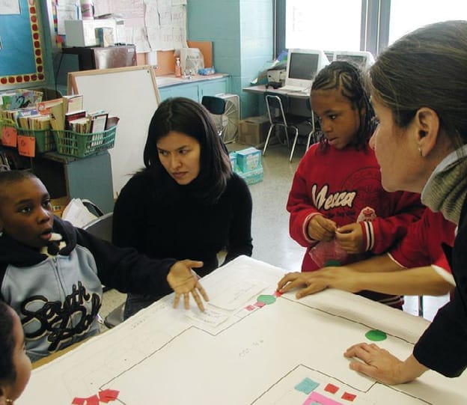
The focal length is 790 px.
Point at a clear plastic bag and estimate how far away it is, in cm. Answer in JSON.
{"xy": [328, 254], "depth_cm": 356.5}
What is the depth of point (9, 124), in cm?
511.6
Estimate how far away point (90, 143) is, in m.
4.998
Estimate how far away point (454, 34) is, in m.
2.870
